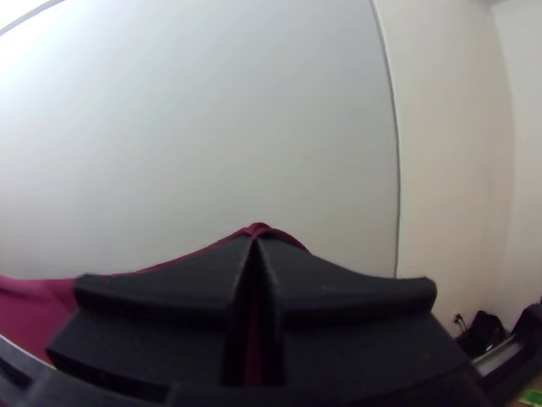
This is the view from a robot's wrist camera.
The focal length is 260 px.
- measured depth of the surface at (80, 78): 55 cm
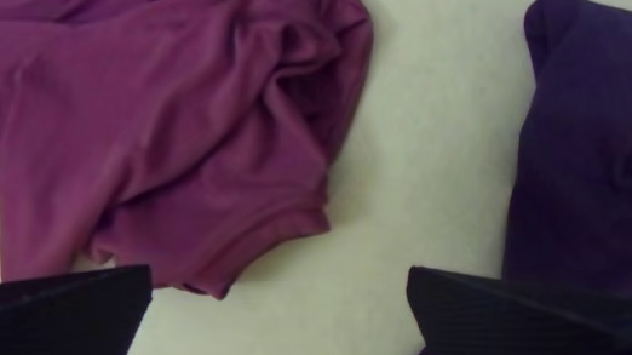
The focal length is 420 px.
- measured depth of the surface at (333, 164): 22 cm
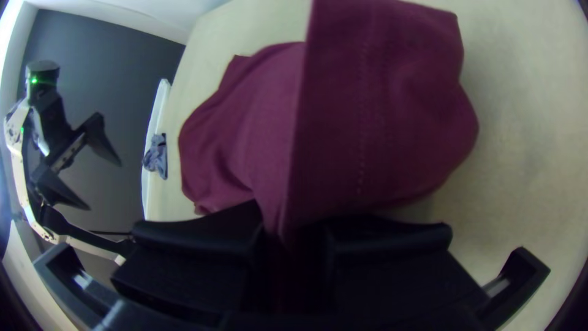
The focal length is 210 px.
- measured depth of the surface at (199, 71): 36 cm
